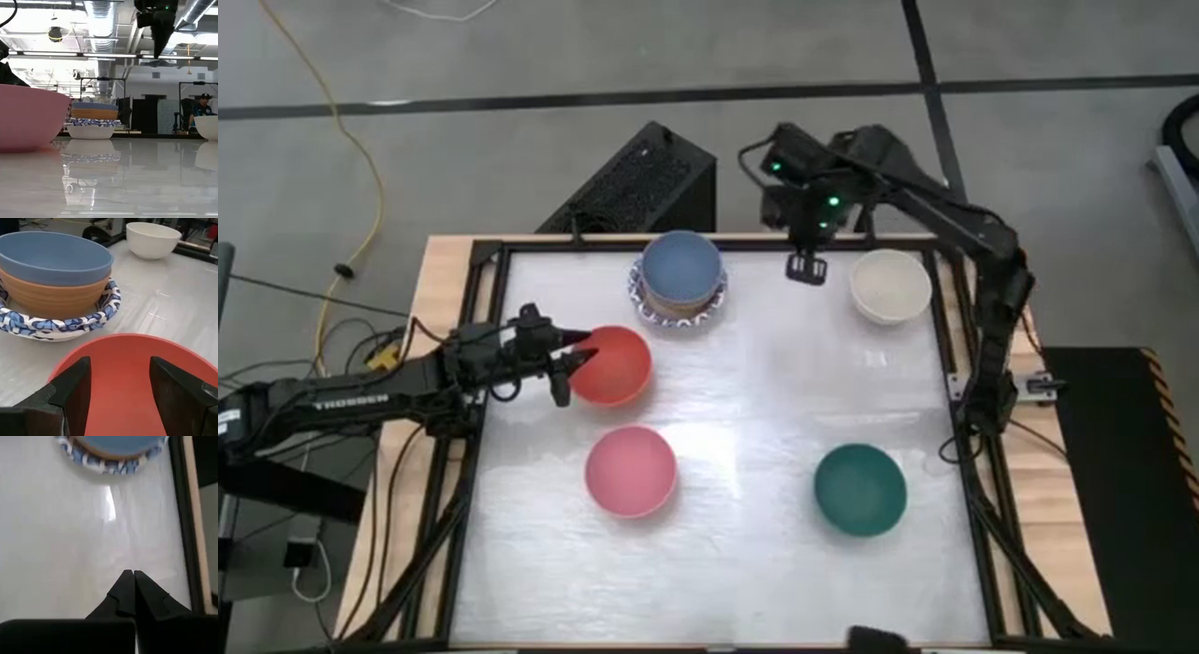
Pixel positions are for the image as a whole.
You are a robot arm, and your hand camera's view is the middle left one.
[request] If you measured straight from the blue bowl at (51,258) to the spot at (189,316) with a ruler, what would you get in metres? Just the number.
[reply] 0.274
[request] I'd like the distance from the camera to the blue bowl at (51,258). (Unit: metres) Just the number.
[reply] 0.327
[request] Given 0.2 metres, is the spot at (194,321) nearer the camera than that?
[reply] no
